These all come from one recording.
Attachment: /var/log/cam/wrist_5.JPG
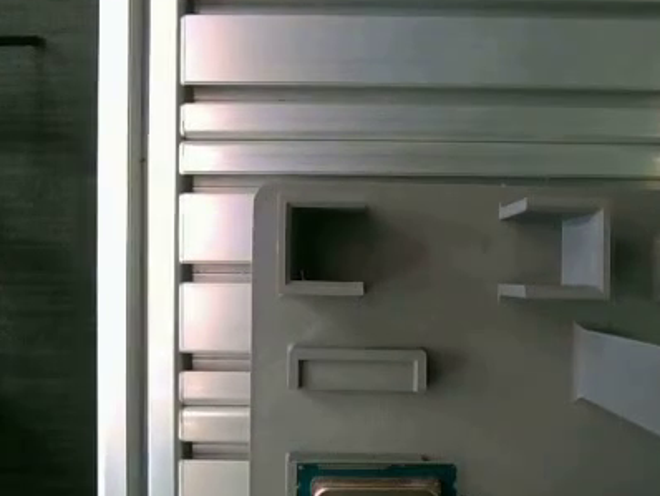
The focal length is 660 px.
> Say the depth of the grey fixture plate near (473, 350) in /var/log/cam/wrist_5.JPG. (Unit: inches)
roughly 11.2 in
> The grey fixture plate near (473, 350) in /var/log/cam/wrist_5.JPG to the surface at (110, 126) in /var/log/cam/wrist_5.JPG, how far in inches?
roughly 7.4 in
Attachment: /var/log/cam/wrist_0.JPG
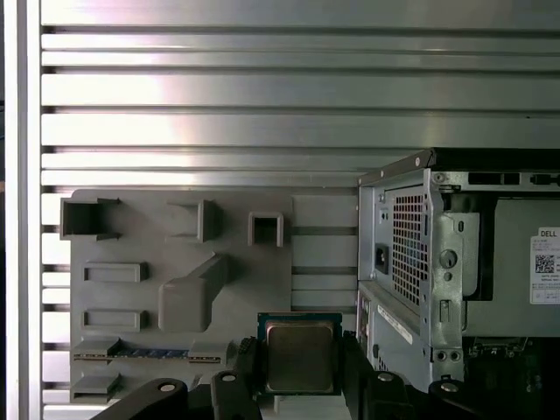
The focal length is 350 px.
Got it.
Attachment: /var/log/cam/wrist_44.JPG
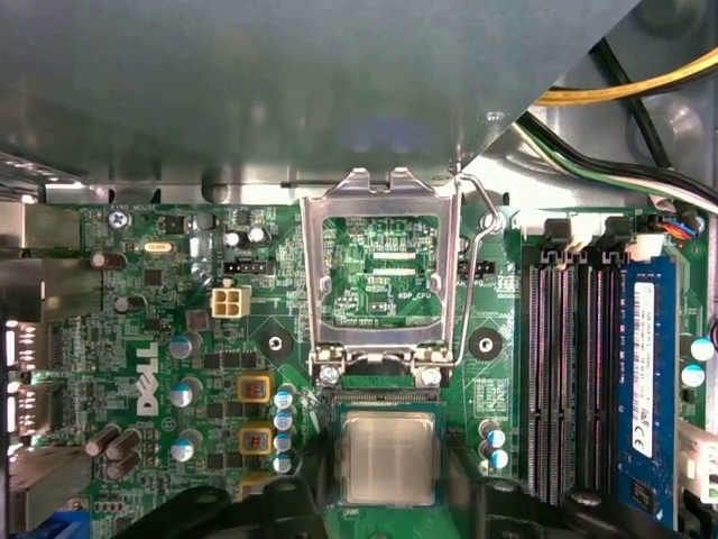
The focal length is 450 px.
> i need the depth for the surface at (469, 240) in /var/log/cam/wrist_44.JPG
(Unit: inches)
roughly 6.2 in
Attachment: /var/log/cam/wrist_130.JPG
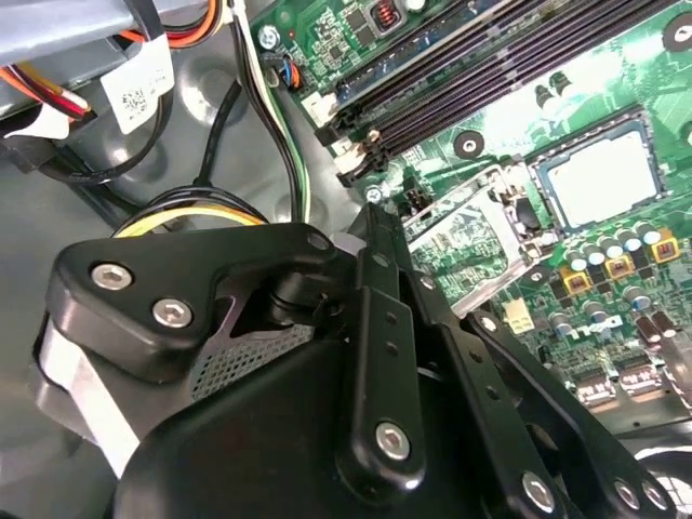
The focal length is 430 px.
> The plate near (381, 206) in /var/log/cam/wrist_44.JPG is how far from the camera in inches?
roughly 5.3 in
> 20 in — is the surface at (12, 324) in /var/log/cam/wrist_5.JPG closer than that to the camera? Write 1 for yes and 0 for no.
0
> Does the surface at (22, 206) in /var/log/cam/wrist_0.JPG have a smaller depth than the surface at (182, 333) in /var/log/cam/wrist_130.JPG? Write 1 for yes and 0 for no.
0
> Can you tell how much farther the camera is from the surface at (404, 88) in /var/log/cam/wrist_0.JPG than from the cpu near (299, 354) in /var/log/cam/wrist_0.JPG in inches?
roughly 7.6 in
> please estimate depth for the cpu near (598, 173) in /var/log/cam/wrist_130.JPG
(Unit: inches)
roughly 6.5 in
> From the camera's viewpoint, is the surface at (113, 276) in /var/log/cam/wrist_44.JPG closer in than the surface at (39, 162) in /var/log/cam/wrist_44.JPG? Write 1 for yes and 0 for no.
0
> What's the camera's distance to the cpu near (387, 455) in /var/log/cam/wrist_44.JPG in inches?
roughly 6.0 in
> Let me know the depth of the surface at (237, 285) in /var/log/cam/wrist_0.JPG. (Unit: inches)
roughly 13.3 in
